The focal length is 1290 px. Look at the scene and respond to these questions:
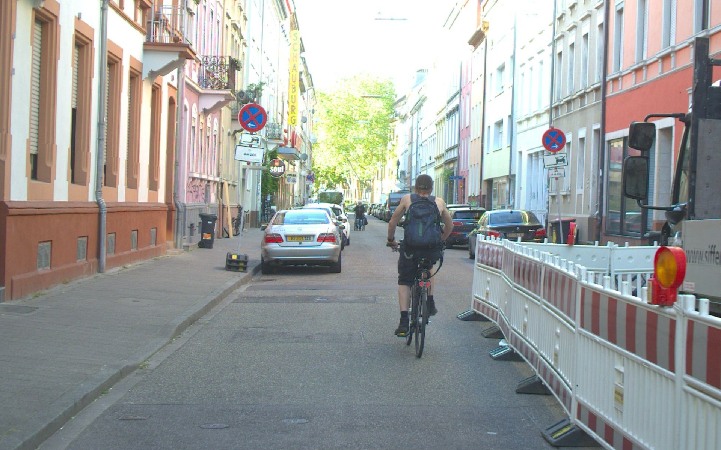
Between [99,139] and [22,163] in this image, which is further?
[99,139]

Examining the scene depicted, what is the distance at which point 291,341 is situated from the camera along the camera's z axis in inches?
541

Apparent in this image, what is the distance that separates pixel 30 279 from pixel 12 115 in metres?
2.14

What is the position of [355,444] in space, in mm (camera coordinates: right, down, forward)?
(-18, 1413, 8147)

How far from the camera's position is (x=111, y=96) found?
21651mm

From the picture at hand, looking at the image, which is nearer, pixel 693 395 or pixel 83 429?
pixel 693 395

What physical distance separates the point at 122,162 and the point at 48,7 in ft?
23.0

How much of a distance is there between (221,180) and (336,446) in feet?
107

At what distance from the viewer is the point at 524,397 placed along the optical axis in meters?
10.1

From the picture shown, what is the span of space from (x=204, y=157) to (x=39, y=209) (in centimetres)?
1912

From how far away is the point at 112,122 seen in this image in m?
21.6

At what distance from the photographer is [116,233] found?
21978 millimetres

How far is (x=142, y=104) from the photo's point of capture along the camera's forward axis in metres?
26.0

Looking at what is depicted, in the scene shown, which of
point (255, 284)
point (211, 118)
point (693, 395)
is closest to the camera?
point (693, 395)

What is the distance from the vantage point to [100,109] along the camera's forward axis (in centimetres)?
2098

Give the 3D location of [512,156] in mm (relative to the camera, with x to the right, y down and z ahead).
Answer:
(7409, -3043, 61629)

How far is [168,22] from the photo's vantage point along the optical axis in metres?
26.5

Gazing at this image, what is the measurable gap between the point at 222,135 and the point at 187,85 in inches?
342

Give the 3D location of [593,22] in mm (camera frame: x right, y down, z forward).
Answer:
(7805, -6527, 42635)

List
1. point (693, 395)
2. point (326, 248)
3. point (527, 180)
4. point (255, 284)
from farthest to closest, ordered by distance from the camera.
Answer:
point (527, 180), point (326, 248), point (255, 284), point (693, 395)

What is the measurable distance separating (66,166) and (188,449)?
11.5 metres

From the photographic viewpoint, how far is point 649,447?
6590 millimetres
